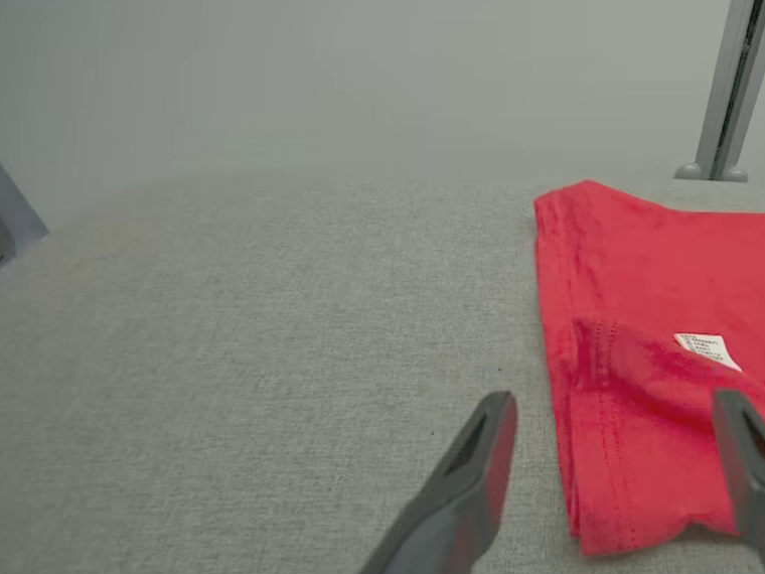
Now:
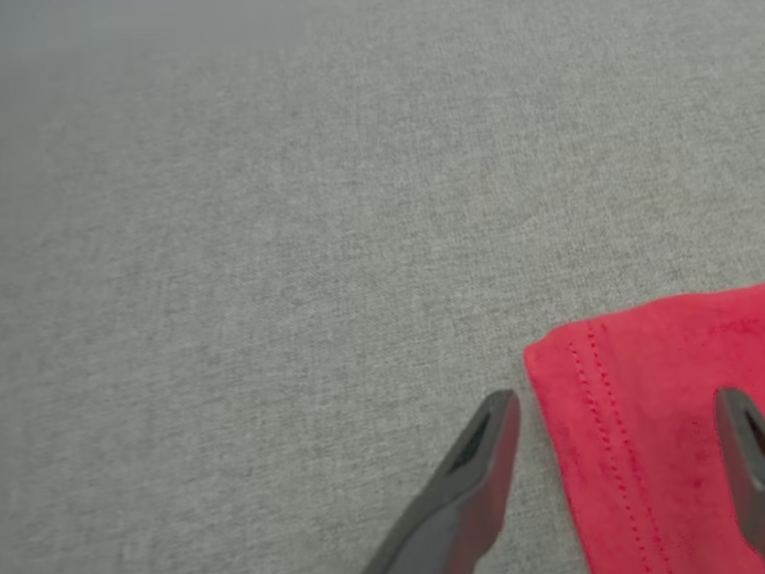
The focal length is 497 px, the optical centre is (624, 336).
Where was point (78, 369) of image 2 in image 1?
[263, 303]
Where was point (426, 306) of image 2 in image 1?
[467, 304]
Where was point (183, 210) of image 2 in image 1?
[343, 246]
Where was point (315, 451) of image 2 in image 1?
[389, 355]
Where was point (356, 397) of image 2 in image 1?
[418, 336]
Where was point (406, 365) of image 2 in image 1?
[449, 326]
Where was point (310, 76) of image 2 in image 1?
[429, 199]
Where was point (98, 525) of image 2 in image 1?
[255, 369]
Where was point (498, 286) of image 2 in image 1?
[509, 301]
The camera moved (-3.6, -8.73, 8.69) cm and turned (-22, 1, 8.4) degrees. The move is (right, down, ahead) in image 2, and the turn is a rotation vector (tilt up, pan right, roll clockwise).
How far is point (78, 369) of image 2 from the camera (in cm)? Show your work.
Same point in image 1: (263, 303)
Lens distortion: too large to triangulate
Depth by eye ≈ 13.0 cm
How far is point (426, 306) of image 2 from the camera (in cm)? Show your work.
Same point in image 1: (467, 304)
Lens distortion: small
With the camera's turn undone = (467, 304) rotated by (22, -1, -8.4) degrees = (423, 125)
Disparity in y = 125 - 306 = -181 px
Pixels from centre = 125 - 336 = -211 px
Depth = (focal length * move down - pixels from centre * move ahead) / disparity = (497 * (-8.73) - (-211) * 8.69) / (-181) = (-4338.81 - (-1833.59)) / (-181) = -2505.22 / (-181) = 13.8 cm
